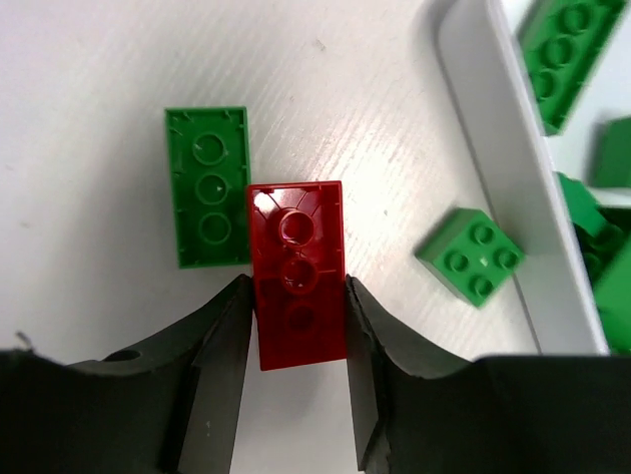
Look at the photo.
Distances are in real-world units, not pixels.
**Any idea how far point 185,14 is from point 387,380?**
16.5 cm

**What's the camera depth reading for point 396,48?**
I'd estimate 17.4 cm.

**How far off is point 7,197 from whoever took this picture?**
Approximately 15.9 cm.

